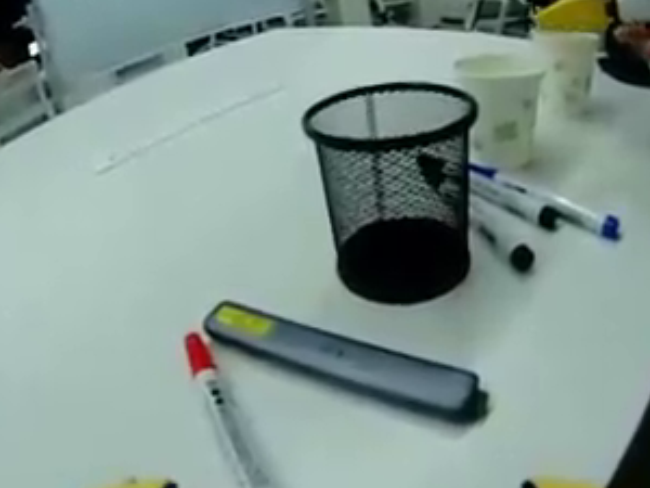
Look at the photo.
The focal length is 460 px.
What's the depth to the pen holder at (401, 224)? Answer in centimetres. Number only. 21.7
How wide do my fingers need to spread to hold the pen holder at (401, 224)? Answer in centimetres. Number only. 7.0
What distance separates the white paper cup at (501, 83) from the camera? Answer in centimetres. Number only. 29.9
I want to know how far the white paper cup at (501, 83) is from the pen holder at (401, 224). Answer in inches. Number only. 6.4
